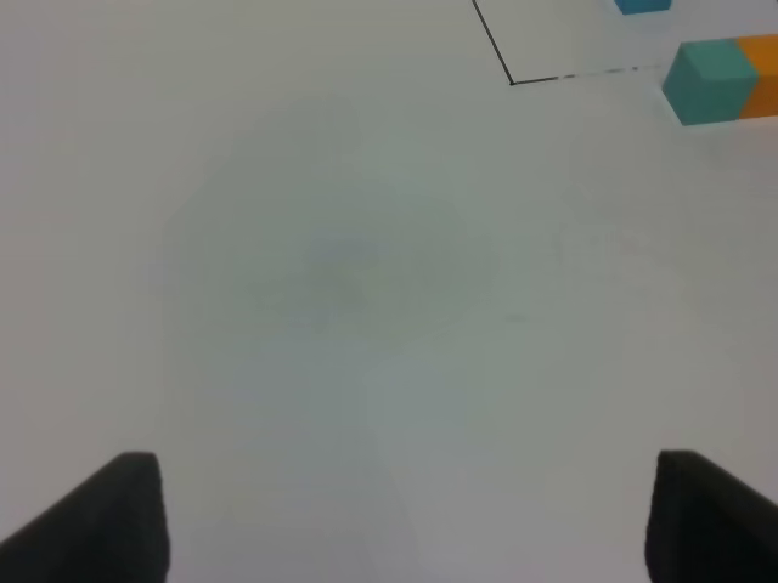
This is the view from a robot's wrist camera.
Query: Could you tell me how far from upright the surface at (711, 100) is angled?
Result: 2 degrees
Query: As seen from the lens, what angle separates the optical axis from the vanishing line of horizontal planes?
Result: 54 degrees
